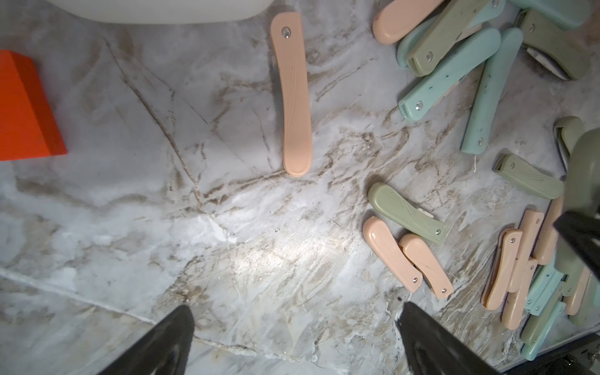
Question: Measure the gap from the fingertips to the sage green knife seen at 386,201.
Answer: 12.6 centimetres

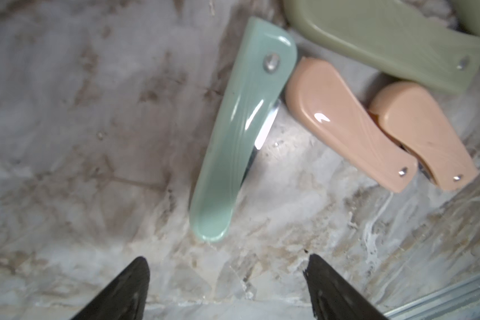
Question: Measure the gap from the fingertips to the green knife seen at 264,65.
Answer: 8.8 centimetres

